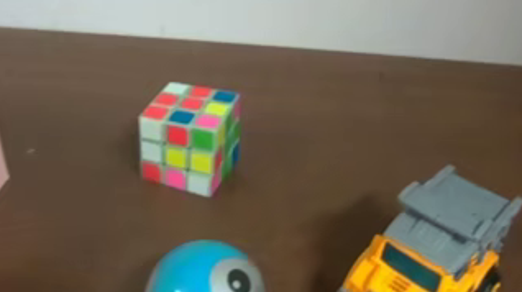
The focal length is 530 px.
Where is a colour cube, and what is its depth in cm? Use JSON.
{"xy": [191, 117], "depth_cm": 36.4}
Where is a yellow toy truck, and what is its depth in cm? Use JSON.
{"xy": [421, 286], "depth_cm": 26.0}
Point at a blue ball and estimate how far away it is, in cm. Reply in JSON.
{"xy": [206, 291], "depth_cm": 24.4}
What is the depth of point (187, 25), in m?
0.606
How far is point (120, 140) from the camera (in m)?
0.437
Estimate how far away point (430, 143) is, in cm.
45.8
